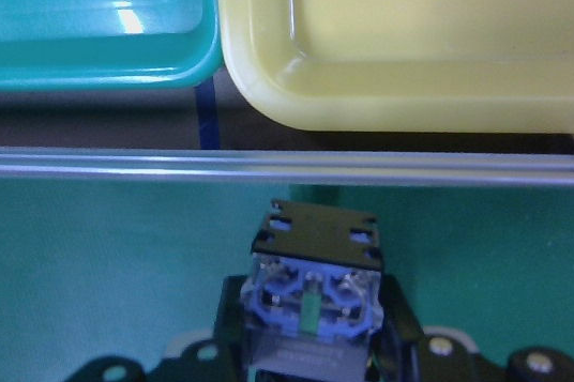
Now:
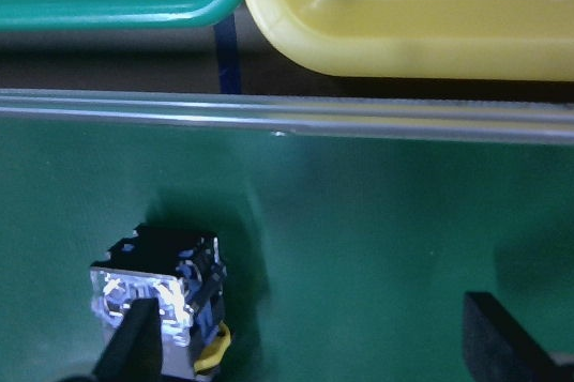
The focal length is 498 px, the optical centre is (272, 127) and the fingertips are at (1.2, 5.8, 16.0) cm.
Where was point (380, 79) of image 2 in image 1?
[346, 133]
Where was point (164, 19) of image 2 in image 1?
[151, 81]
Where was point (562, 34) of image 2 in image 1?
[498, 94]
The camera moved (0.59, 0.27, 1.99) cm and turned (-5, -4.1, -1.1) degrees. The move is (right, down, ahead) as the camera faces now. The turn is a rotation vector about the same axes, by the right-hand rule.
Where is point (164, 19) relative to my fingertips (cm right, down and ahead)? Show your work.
In image 1: (151, 81)
Lens distortion: small
With the camera's turn undone = (151, 81) rotated by (5, 4.1, 1.1) degrees = (188, 36)
Shift in x = 188 − 164 = 24 px
Pixels from centre = 188 − 272 = -84 px
Depth = (focal length × move right − pixels from centre × move ahead) ÷ shift = (498 × 0.59 − (-84) × 1.99) ÷ 24 = (293.82 − (-167.16)) ÷ 24 = 460.98 ÷ 24 = 19.2 cm
Right of the camera = (x − centre x) × depth ÷ focal length = (164 − 272) × 19.2 ÷ 498 = -4.2 cm
Down from the camera = (y − centre y) × depth ÷ focal length = (19 − 127) × 19.2 ÷ 498 = -4.2 cm
Offset = (right, down, depth) − fingertips = (-4.2, -4.2, 19.2) − (1.2, 5.8, 16.0) = (-5.4, -10.0, 3.2) cm
Would closing now pinch that exact spot? no
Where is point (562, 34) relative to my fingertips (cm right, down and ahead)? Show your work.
In image 1: (498, 94)
Lens distortion: small
With the camera's turn undone = (498, 94) rotated by (5, 4.1, 1.1) degrees = (546, 53)
Shift in y = 53 − 34 = 19 px
Pixels from centre = 53 − 127 = -74 px
Depth = (focal length × move down − pixels from centre × move ahead) ÷ shift = (498 × 0.27 − (-74) × 1.99) ÷ 19 = (134.46 − (-147.26)) ÷ 19 = 281.72 ÷ 19 = 14.8 cm
Right of the camera = (x − centre x) × depth ÷ focal length = (562 − 272) × 14.8 ÷ 498 = 8.6 cm
Down from the camera = (y − centre y) × depth ÷ focal length = (34 − 127) × 14.8 ÷ 498 = -2.8 cm
Offset = (right, down, depth) − fingertips = (8.6, -2.8, 14.8) − (1.2, 5.8, 16.0) = (7.4, -8.6, -1.2) cm
Would closing now pinch that exact spot? no
